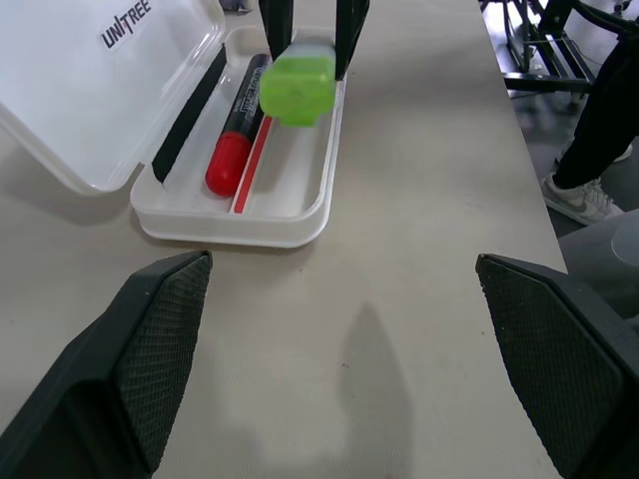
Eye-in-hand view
- What distance separates the red marker at 234,120 from the camera?
- 18.7cm
- Estimate the distance from the camera to the surface at 281,197.
- 18.3cm
- What depth would a depth sensor at the camera report for the cap at 298,86?
- 14.3cm
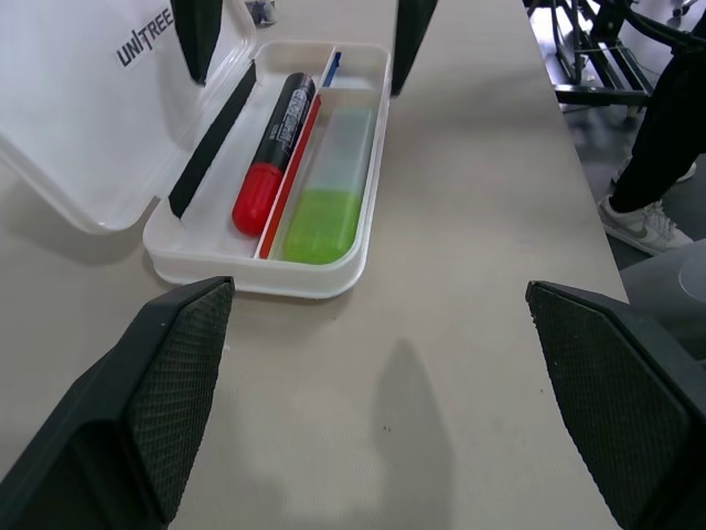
- What distance separates the surface at 612,202 from the camera?
- 97.1cm
- Estimate the distance from the camera to the red marker at 275,139.
- 19.2cm
- What depth would a depth sensor at the camera report for the lime-green marker at 324,188?
- 17.8cm
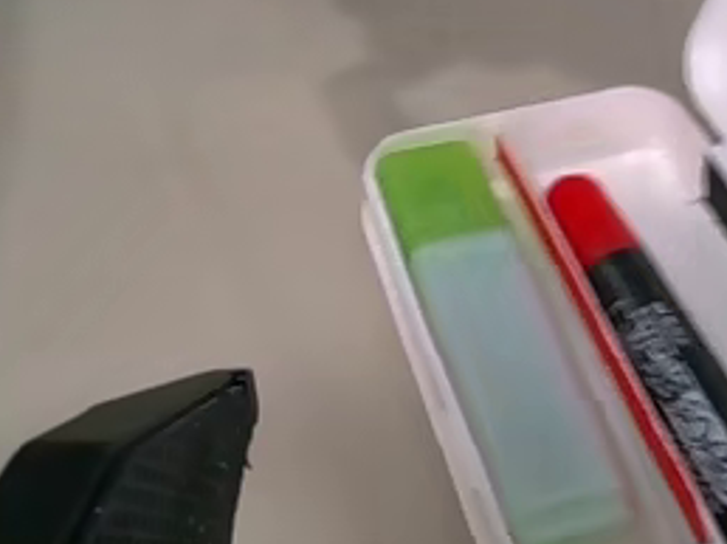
- What distance separates the surface at 553,539 from the camera?
- 22.1cm
- Estimate the distance from the camera to the surface at 657,500.
- 22.5cm
- What depth would a depth sensor at the camera report for the surface at 314,142?
- 32.6cm
